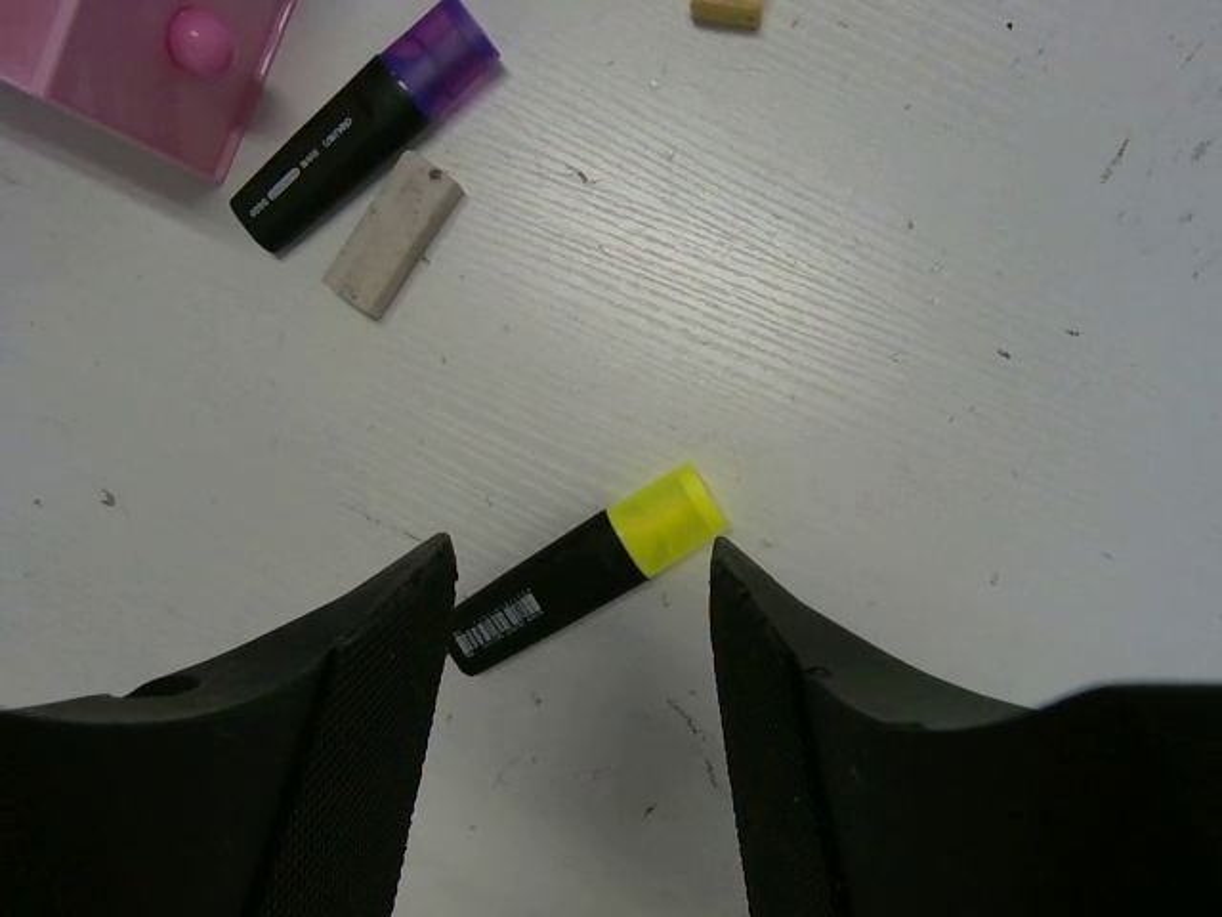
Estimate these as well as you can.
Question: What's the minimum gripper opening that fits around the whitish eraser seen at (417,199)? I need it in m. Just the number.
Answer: 0.023

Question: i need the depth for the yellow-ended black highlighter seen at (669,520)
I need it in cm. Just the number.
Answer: 24.3

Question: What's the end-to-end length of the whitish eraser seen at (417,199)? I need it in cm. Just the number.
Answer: 5.3

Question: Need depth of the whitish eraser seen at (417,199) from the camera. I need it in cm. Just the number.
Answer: 24.7

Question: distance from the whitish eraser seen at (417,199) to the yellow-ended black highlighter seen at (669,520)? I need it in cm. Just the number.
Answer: 13.5

